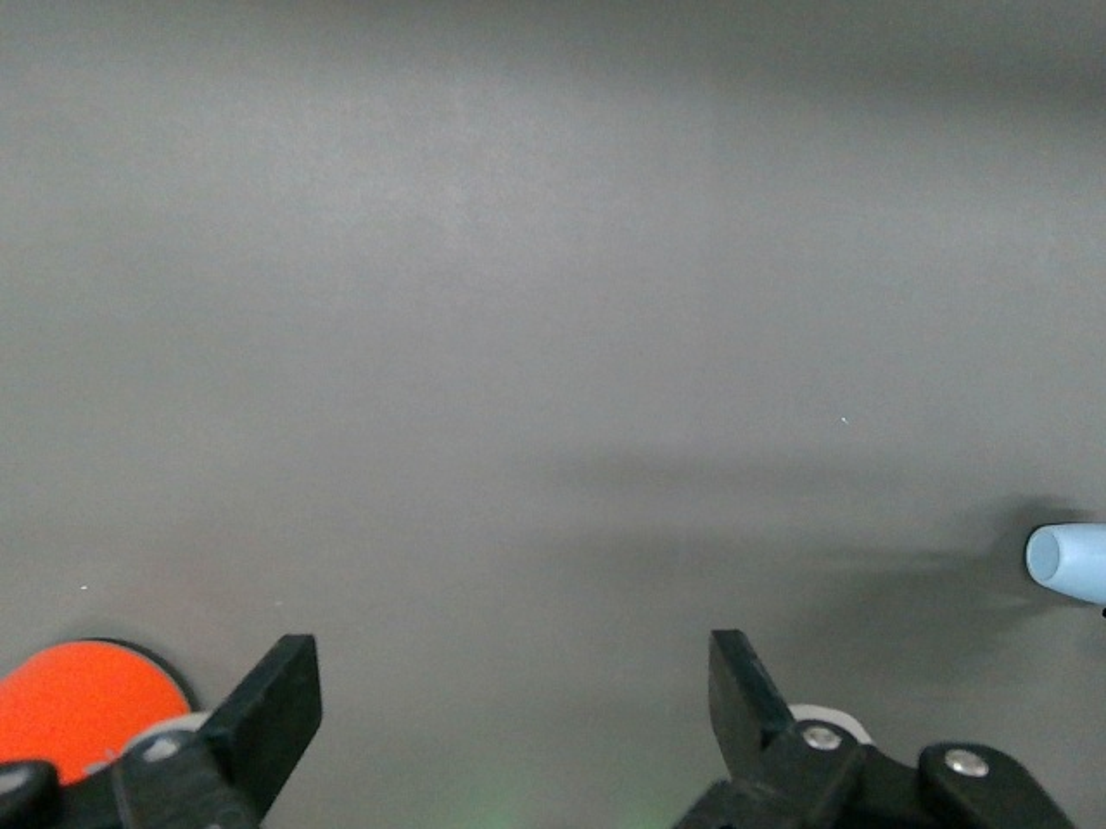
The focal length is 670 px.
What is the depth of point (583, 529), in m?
0.616
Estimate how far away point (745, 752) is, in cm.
12.4
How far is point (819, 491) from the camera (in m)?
0.606
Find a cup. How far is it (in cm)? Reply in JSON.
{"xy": [1070, 562], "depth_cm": 56.0}
